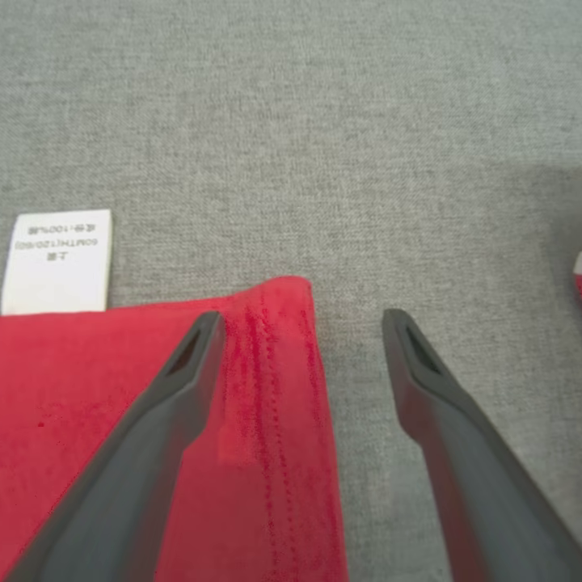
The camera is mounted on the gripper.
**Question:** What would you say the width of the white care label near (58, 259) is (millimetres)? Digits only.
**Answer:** 29

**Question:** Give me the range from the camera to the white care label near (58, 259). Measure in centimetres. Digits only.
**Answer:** 11.3

